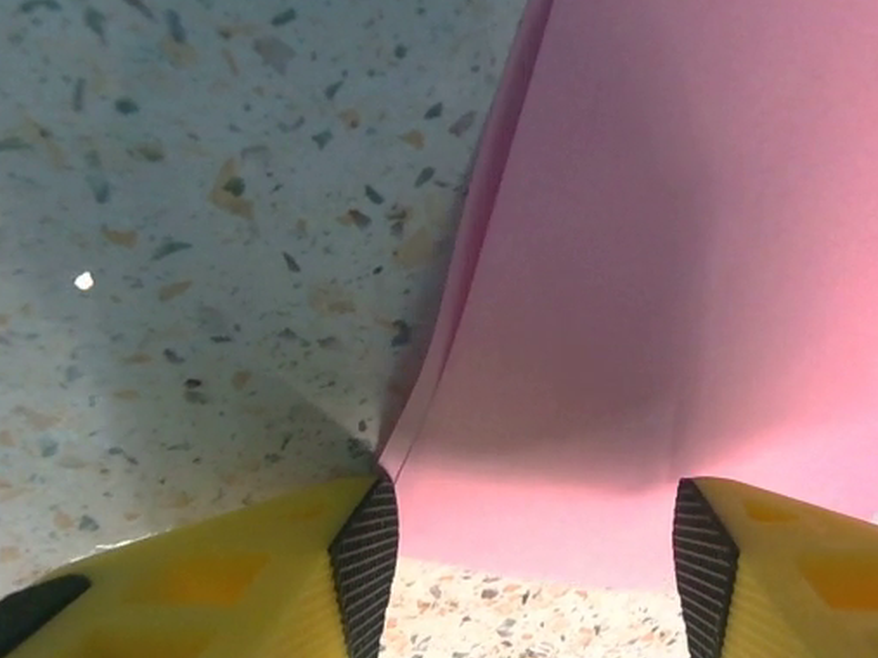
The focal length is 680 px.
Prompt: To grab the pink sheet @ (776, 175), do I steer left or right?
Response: Right.

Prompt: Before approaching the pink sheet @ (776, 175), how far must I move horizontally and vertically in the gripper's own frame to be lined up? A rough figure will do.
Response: Right 3 cm and up 4 cm.

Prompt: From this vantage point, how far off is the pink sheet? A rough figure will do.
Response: 9 cm.

